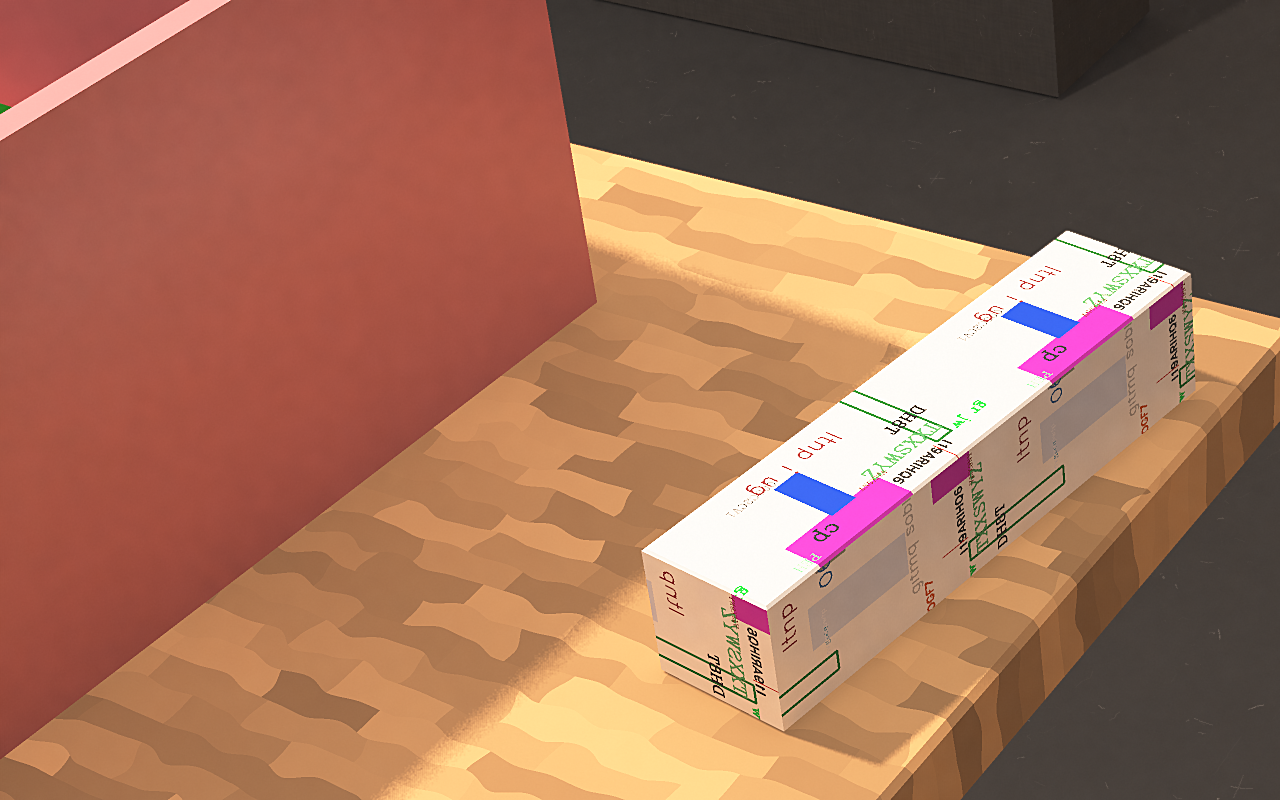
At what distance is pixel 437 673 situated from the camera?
2.835 ft

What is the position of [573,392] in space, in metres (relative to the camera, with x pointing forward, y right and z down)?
(0.970, -0.021, -0.002)

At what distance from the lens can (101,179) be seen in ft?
2.714

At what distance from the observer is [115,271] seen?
0.841m

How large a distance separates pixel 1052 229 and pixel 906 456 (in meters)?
1.469

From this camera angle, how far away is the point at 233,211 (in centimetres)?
86.9

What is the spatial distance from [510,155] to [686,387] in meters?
0.091

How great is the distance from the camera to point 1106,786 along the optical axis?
1.788 m

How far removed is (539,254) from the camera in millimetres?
981

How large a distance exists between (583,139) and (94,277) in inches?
65.85

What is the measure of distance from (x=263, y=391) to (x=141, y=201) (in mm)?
83

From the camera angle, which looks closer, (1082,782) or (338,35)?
(338,35)

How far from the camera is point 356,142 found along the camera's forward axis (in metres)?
0.901

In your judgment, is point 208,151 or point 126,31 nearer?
point 208,151

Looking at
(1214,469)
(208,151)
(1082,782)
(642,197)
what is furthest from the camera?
(1082,782)

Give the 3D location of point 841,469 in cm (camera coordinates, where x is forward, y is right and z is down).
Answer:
(84.4, 5.5, 1.9)

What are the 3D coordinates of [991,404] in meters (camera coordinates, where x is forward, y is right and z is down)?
(0.860, 0.098, 0.001)

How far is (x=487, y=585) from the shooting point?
894 mm

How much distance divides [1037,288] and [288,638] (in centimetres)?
24.1

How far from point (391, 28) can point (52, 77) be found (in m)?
0.277

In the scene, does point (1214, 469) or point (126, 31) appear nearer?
point (1214, 469)

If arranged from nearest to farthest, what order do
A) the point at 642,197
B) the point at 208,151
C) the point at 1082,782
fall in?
the point at 208,151
the point at 642,197
the point at 1082,782

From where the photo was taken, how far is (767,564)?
814 mm
